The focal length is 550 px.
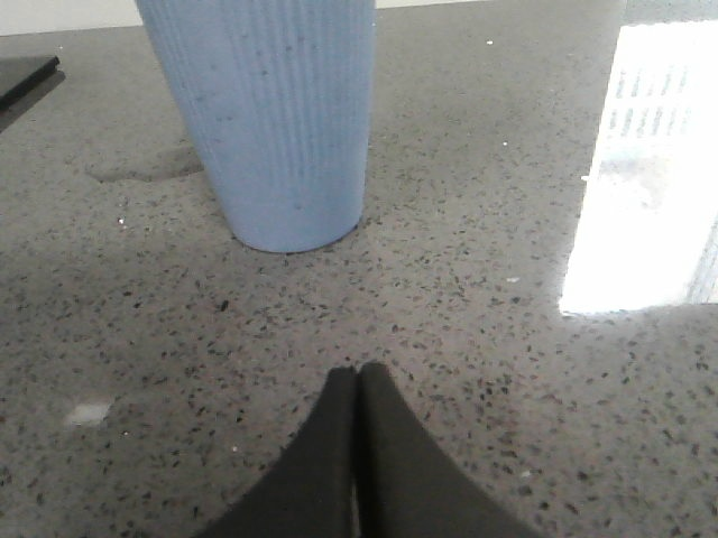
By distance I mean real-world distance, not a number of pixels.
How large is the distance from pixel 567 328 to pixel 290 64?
4.63 inches

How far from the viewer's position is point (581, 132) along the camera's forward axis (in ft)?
0.922

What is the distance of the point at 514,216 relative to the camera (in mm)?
225

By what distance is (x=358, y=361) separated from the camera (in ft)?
0.552

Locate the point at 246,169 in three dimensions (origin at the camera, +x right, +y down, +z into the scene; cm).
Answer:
(-4.0, -3.0, 18.6)

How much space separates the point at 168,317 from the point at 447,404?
99mm

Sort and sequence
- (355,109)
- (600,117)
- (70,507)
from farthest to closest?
(600,117) → (355,109) → (70,507)

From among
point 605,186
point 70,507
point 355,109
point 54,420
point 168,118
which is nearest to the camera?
point 70,507

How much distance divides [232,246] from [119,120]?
0.164 meters

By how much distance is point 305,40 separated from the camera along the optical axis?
159 millimetres

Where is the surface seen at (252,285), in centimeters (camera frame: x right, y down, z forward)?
(-4.0, 1.0, 20.0)

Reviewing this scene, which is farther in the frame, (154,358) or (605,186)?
(605,186)

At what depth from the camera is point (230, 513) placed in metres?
0.062

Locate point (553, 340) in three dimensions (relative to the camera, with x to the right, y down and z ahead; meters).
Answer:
(0.059, 0.026, 0.171)

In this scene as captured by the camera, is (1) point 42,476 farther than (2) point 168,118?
No

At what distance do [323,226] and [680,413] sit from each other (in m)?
0.128

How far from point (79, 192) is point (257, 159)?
129mm

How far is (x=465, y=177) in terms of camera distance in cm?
25.3

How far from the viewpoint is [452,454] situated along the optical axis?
142 millimetres

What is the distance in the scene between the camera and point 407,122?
0.304 m

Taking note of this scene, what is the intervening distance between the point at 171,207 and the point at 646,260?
0.641ft

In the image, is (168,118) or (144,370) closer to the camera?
(144,370)

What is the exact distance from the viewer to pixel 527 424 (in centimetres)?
14.8
